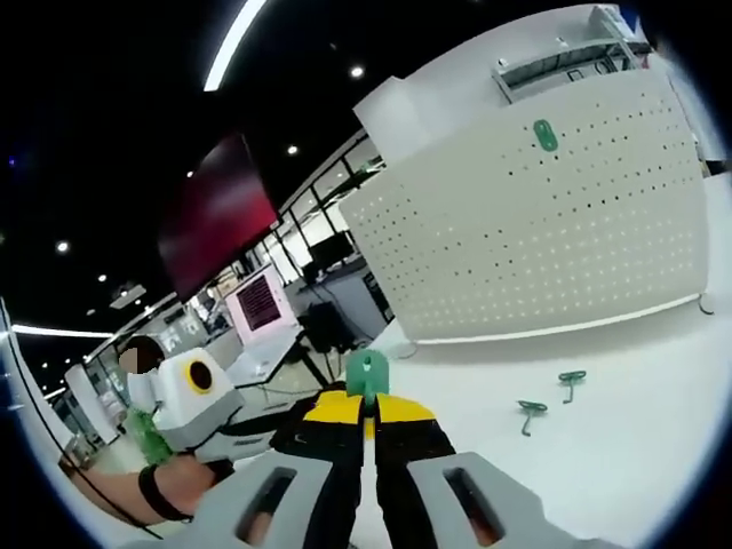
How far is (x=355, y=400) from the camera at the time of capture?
0.105 metres

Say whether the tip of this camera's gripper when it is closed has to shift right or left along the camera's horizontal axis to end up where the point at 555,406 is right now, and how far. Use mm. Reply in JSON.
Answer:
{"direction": "right", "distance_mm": 231}

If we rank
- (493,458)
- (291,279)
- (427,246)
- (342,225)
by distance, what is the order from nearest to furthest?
1. (493,458)
2. (427,246)
3. (342,225)
4. (291,279)

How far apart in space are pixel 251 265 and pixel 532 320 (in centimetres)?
87.4

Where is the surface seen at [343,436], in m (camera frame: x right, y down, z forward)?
(-0.009, 0.052, 0.070)

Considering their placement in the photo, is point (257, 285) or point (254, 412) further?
point (257, 285)

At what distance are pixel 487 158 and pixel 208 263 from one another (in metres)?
0.806

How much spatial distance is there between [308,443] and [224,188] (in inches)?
29.12

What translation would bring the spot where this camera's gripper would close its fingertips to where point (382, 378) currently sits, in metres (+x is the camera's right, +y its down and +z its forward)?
(-0.004, -0.001, 0.004)

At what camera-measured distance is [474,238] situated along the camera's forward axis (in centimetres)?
36.2

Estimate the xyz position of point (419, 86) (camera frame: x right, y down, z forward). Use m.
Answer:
(0.570, -2.294, 2.083)

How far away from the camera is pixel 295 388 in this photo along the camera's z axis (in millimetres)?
2400

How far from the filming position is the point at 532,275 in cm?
32.5

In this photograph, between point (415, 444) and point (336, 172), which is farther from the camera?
point (336, 172)

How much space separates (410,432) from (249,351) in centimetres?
84.2

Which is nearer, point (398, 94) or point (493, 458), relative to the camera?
point (493, 458)

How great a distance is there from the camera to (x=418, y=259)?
1.479 feet

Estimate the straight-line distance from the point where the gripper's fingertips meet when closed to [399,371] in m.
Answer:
0.396

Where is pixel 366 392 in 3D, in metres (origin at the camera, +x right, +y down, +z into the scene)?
(-0.002, 0.059, 0.121)

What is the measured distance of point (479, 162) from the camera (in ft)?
0.971

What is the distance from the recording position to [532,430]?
0.686 ft

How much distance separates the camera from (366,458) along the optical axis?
30.4 centimetres

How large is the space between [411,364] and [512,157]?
0.442 m

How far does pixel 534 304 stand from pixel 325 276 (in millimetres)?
2660

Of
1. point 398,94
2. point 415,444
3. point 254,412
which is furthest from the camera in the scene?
point 398,94

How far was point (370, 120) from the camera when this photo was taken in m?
2.475

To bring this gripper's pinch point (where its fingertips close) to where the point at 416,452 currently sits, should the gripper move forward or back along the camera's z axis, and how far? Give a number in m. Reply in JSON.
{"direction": "back", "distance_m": 0.067}
